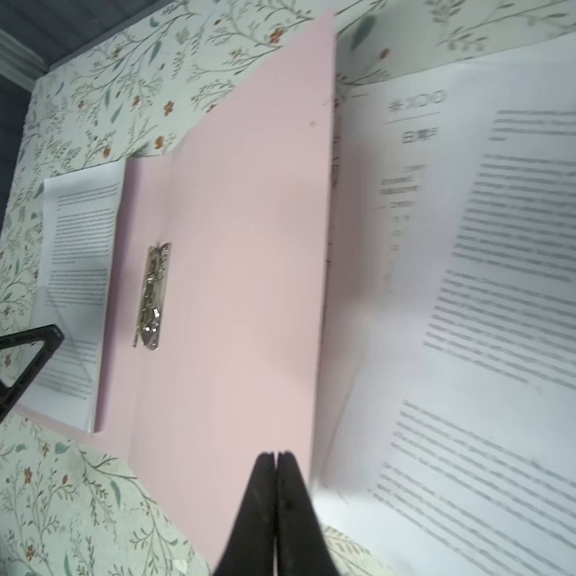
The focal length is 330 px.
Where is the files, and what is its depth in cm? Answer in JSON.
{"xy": [80, 226], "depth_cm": 43.7}
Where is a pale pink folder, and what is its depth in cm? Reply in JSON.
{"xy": [240, 253], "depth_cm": 25.6}
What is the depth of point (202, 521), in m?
0.243
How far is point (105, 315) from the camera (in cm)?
37.3
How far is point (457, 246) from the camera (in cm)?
20.5
